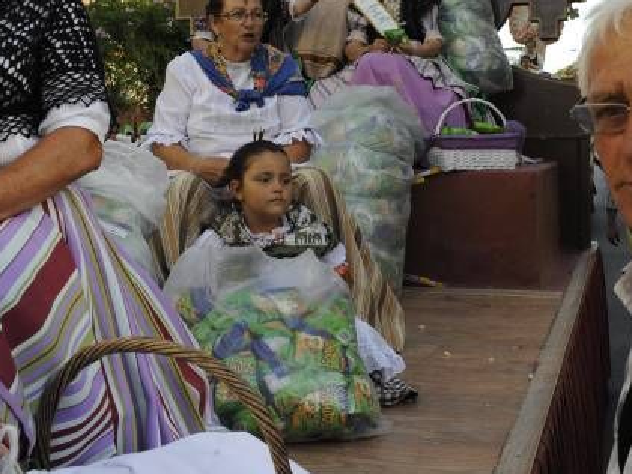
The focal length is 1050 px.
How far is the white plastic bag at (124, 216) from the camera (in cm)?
256.1
